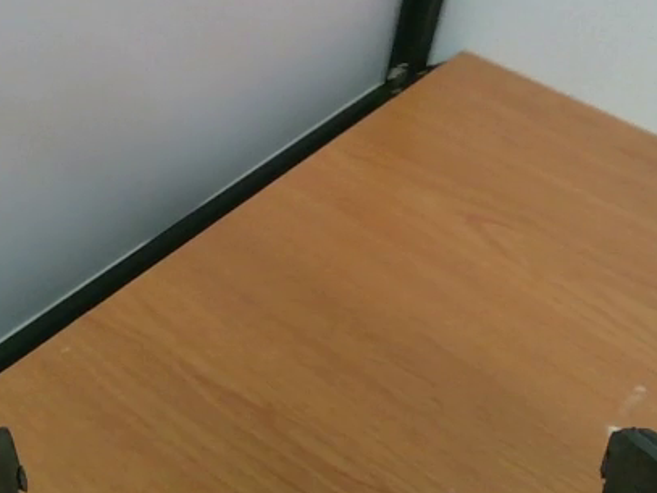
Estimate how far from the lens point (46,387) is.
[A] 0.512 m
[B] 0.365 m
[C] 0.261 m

[C] 0.261 m

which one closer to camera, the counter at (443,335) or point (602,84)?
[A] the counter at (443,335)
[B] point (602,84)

[A] the counter at (443,335)

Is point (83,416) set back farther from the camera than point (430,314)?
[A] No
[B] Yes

[A] No

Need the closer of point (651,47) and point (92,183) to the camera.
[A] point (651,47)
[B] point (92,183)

[B] point (92,183)

